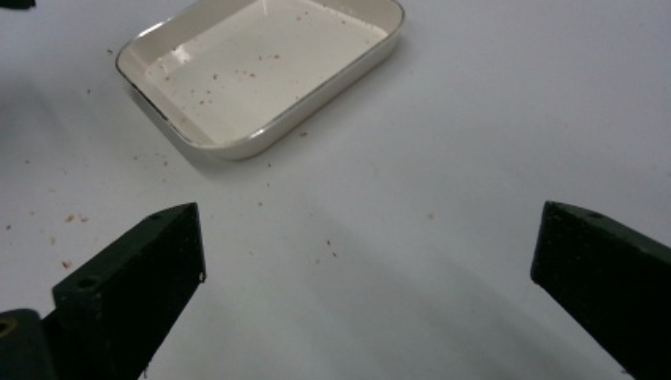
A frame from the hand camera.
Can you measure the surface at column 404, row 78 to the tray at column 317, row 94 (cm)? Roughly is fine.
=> Around 6 cm.
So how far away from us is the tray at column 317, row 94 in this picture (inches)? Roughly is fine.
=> Maybe 7 in.
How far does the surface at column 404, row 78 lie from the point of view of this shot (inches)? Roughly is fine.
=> Roughly 8 in.
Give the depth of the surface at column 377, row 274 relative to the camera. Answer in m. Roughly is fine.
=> 0.13 m from the camera.
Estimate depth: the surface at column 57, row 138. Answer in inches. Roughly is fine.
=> The surface at column 57, row 138 sits about 9 in away.
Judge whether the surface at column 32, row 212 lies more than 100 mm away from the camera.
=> yes
